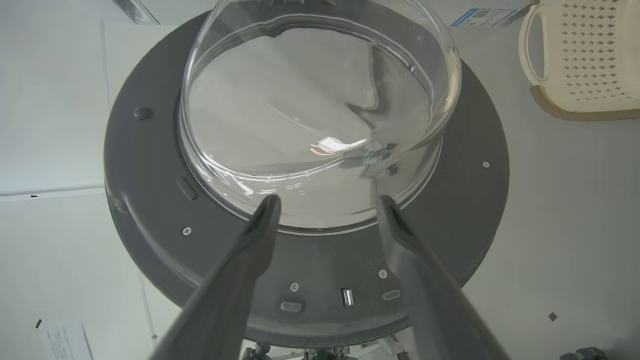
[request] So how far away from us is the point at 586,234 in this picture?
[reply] It's about 38.7cm away.
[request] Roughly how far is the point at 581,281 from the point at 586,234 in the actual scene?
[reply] Around 7.8cm, point to point.
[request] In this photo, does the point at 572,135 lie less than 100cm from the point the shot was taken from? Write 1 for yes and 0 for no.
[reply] 1
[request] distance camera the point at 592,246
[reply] The depth is 37.7cm.
